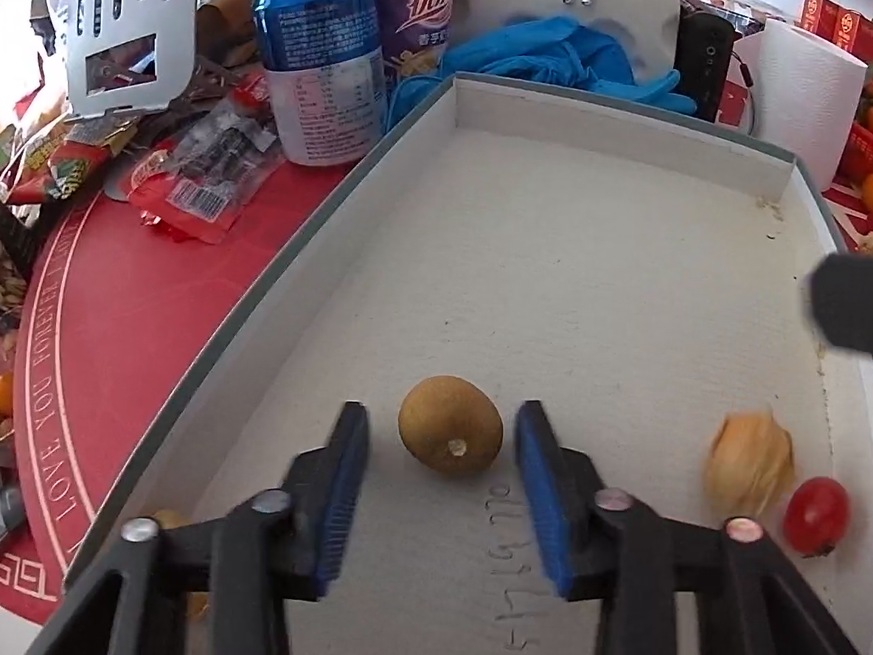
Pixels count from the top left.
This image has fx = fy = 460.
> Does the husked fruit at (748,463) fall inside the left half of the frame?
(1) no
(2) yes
1
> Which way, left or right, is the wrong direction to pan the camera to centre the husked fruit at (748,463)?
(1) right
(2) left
2
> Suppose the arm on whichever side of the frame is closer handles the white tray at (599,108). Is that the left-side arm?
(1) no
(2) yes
1
